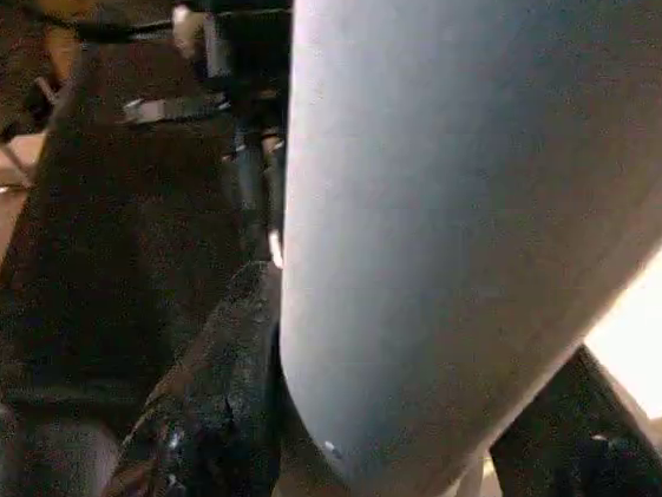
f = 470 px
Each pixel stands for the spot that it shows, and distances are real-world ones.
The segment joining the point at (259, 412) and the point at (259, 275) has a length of 3.2cm.
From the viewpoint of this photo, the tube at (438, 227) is 4.6cm away.
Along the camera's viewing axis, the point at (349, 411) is 6.8cm out.
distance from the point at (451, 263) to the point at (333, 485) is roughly 5.2cm
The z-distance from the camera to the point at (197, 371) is 7.6cm.
